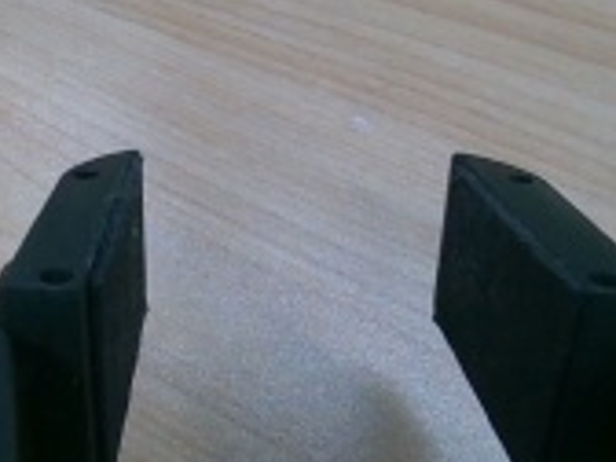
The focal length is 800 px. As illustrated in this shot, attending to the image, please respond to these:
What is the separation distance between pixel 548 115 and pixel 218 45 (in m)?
0.065

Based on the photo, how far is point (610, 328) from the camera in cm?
7.2

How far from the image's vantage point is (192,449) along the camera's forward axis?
117mm

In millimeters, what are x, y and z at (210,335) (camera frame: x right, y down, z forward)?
(-16, 16, 126)

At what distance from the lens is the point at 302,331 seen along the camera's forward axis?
128mm

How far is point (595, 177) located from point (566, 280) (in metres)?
0.081

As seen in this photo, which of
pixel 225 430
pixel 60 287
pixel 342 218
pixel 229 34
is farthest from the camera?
pixel 229 34

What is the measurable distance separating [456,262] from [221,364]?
0.046m

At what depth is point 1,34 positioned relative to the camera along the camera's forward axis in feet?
0.513

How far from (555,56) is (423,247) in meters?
0.054

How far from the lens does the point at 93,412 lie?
75 mm

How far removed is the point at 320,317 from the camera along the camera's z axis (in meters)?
0.129

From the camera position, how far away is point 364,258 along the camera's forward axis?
0.445 ft

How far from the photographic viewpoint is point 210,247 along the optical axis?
134mm

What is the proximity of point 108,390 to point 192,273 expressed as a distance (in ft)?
0.184

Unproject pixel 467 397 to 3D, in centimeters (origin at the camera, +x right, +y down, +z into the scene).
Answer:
(2.4, 2.5, 12.4)

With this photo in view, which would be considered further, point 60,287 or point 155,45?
point 155,45

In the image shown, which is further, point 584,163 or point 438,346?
point 584,163

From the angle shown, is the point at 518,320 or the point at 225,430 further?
the point at 225,430

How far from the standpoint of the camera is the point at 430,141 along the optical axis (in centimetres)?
14.9

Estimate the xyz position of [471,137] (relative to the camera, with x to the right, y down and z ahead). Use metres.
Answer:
(0.030, -0.017, 0.150)

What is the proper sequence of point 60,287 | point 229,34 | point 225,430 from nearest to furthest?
point 60,287, point 225,430, point 229,34
